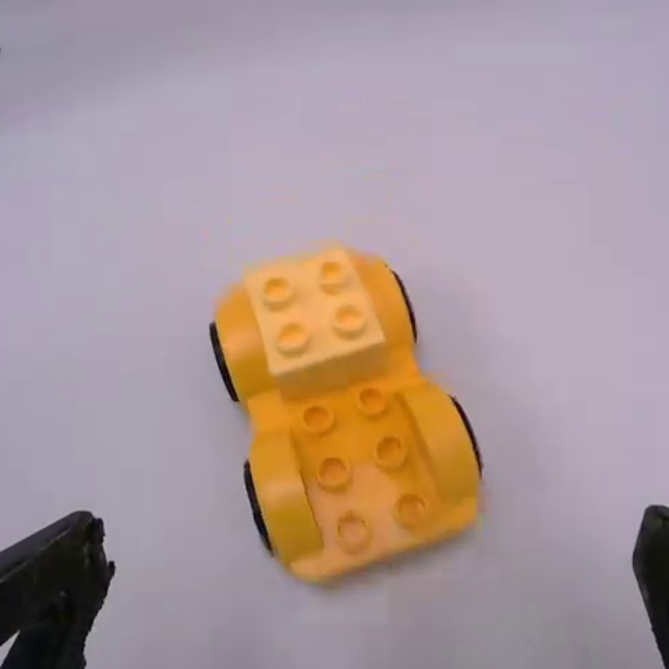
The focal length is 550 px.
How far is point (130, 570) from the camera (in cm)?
15.3
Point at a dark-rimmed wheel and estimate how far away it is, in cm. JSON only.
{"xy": [215, 335], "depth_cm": 16.2}
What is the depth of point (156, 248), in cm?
21.4
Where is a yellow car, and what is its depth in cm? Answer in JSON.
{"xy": [363, 467], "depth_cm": 14.5}
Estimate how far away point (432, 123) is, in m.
0.248
